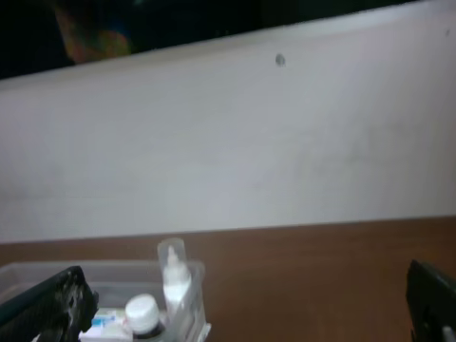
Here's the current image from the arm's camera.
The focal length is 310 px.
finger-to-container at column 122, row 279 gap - 381 millimetres
